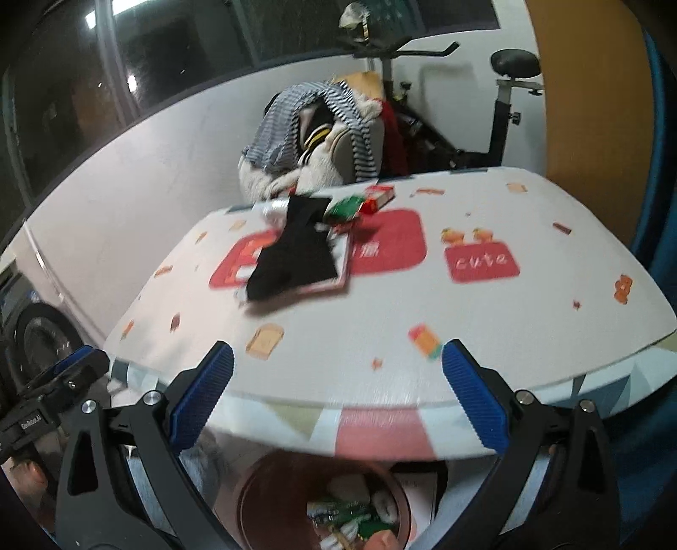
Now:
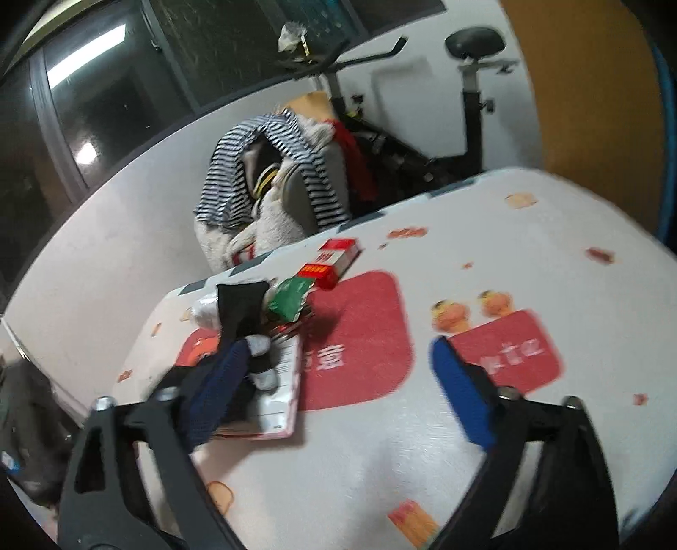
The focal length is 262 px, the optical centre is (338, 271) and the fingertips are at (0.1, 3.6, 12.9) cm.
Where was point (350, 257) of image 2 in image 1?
[387, 198]
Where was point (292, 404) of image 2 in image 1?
[343, 269]
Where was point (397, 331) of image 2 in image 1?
[417, 239]
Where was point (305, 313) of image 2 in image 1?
[357, 220]
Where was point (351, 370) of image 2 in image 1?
[384, 256]
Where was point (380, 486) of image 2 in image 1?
[402, 318]
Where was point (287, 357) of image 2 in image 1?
[339, 245]
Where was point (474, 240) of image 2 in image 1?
[476, 203]
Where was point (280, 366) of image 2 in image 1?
[334, 249]
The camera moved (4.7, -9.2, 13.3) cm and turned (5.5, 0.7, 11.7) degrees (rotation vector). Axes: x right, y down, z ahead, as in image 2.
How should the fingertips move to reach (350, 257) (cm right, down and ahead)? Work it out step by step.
In image 1: (387, 198)
Lens distortion: too large to triangulate
Estimated depth ≈ 38.0 cm
Right of the camera = (x − centre x) × depth / focal length = (350 − 338) × 38.0 / 262 = 1.7 cm
Down from the camera = (y − centre y) × depth / focal length = (257 − 271) × 38.0 / 262 = -2.0 cm
From the fingertips = (right, down, depth) − fingertips = (1.7, -2.0, 38.0) − (0.1, 3.6, 12.9) = (1.6, -5.6, 25.1) cm
Between the fingers? no
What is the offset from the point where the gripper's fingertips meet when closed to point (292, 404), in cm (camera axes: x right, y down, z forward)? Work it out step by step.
In image 1: (343, 269)
Lens distortion: too large to triangulate
Estimated depth ≈ 21.1 cm
Right of the camera ≈ -4.2 cm
Down from the camera ≈ 12.0 cm
From the fingertips = (right, down, depth) − fingertips = (-4.2, 12.0, 21.1) − (0.1, 3.6, 12.9) = (-4.3, 8.4, 8.2) cm
Between the fingers? no
